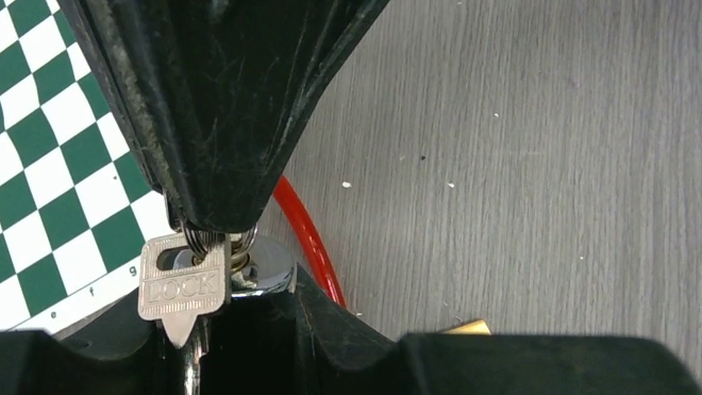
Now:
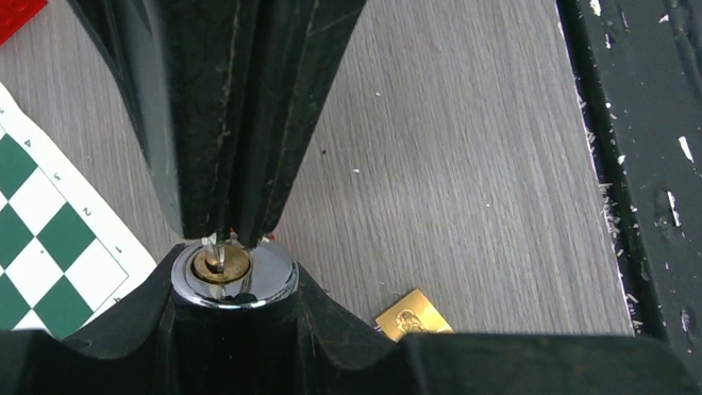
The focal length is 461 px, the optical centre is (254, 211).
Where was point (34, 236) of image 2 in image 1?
[111, 161]
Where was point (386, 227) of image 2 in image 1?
[466, 250]
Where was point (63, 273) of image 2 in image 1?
[129, 203]
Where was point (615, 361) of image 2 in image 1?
on the gripper
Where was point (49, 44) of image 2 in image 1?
out of view
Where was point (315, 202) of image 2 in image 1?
[399, 205]
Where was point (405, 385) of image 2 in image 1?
on the gripper
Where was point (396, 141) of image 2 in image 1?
[502, 166]
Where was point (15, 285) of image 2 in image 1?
[80, 202]
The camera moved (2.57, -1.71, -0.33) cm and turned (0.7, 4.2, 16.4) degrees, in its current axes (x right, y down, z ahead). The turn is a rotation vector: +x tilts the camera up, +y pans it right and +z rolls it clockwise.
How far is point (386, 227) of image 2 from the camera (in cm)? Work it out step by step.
Same point in image 1: (466, 250)
Lens distortion: small
With the camera's turn undone = (466, 250) rotated by (-0.7, -4.2, -16.4) degrees = (430, 199)
Shift in x = 430 - 386 = 44 px
Pixels from centre = 430 - 254 = 176 px
Depth = (focal length * move right - pixels from centre * move ahead) / shift = (461 * 2.57 - 176 * (-0.33)) / 44 = (1184.77 - (-58.08)) / 44 = 1242.85 / 44 = 28.2 cm
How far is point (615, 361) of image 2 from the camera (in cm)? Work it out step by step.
Same point in image 1: it moves with the camera, so can't triangulate
Depth ≈ 3.4 cm
